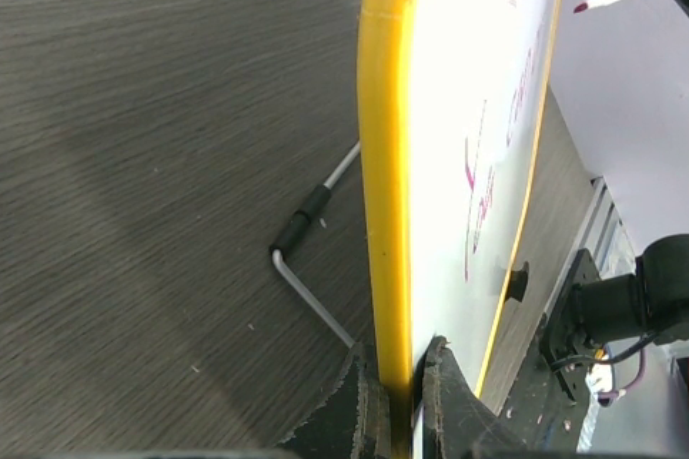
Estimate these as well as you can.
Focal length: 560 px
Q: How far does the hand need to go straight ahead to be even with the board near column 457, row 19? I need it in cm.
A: 2.5 cm
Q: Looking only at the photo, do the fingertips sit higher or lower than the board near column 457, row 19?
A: lower
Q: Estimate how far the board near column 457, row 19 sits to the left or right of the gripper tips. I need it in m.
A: 0.012 m to the right
